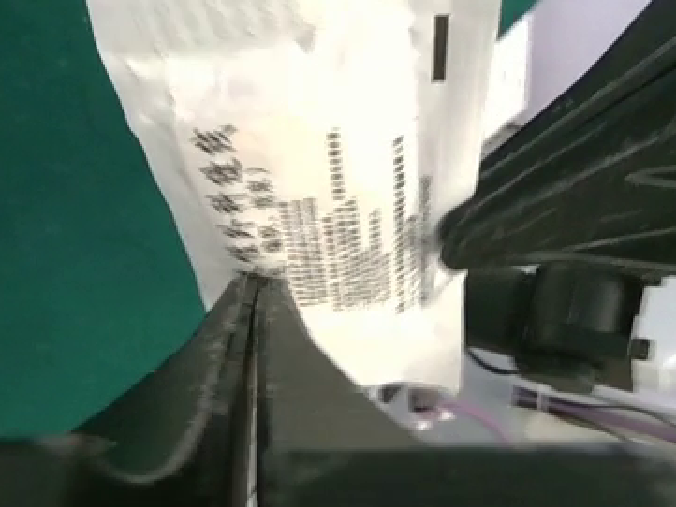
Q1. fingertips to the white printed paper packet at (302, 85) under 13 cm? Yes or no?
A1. yes

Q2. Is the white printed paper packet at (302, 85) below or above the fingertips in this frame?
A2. above

